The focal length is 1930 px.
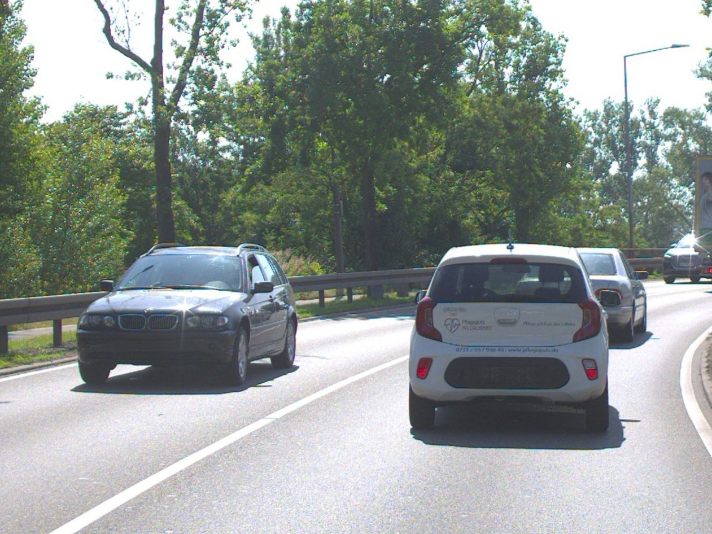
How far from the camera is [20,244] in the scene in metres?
37.2

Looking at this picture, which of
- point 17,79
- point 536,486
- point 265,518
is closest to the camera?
point 265,518

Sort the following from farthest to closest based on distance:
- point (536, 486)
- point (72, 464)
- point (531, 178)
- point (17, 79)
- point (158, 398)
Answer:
point (531, 178) → point (17, 79) → point (158, 398) → point (72, 464) → point (536, 486)

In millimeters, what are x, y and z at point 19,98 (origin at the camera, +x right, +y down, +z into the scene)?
(-6063, -3016, 35096)

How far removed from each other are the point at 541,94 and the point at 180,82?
33398mm

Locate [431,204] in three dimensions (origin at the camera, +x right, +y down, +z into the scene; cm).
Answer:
(232, -192, 5943)

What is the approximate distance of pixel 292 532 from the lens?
33.1 ft

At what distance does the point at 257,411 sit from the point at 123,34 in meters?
16.6

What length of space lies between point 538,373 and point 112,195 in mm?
29474

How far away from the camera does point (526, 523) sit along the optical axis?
10.3 m

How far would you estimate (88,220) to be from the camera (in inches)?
1651

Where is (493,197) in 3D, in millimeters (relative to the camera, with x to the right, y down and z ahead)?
(4438, -2219, 62563)

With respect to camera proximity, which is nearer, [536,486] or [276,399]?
[536,486]

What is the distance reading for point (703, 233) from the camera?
52.1m

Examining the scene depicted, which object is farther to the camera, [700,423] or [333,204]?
[333,204]

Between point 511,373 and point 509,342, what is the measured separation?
0.25m

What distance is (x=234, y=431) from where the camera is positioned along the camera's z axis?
15.3 m

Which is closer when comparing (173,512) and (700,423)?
(173,512)

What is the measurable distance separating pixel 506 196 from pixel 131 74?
102 feet

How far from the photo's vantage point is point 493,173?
203 feet

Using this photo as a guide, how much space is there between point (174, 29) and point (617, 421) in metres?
20.2

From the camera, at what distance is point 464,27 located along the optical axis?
4502cm

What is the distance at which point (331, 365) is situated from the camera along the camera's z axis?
22675 mm
